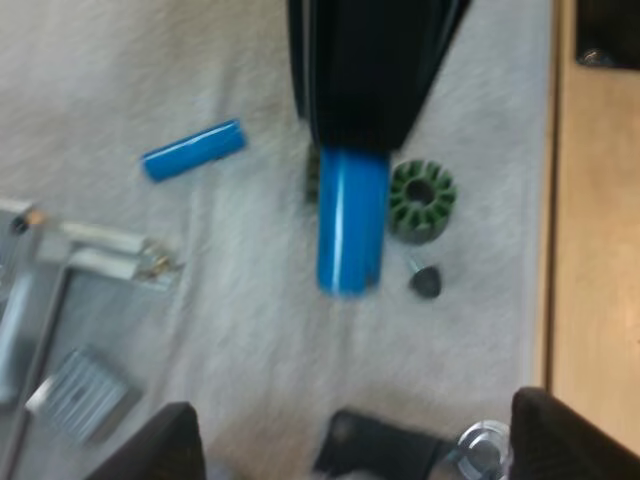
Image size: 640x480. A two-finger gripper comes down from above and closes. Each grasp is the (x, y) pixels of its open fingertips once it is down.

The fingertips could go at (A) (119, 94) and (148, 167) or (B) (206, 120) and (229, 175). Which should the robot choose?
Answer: B

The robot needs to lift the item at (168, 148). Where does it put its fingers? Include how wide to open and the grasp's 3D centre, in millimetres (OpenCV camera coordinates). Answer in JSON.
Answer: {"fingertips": [[187, 129], [207, 182]], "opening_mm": 39, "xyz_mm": [-85, -60, 384]}

